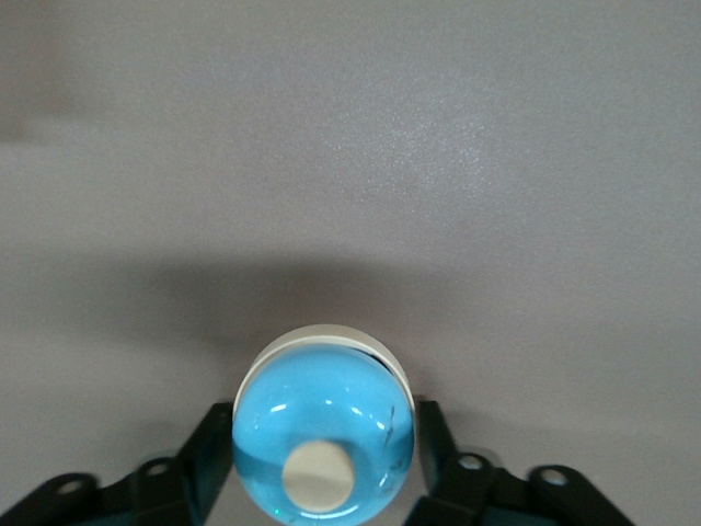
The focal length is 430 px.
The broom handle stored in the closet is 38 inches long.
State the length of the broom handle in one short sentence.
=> The broom handle is 38 inches long.
What's the range from the camera to the spot at pixel x=369, y=64? A rough figure will do. Say it as you would aloud.
=> fourteen centimetres
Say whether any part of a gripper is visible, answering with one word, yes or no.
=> Yes
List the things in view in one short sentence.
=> A shiny light blue rounded object with a white rim and a white knob is between two black gripper fingers on a grey surface.
Tell me how far into the scene the spot at pixel x=475, y=471 sits, measured from the camera. A rough figure will do. Say it as you would aloud.
=> eleven centimetres
Where along the depth axis is the spot at pixel x=364, y=48, counting from the camera? A rough figure will do. Say it as you would aloud.
=> fourteen centimetres
Would you say the point near x=325, y=427 or the spot at pixel x=413, y=132 is farther from the camera?
=> the spot at pixel x=413, y=132
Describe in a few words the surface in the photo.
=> A plain, smooth grey surface
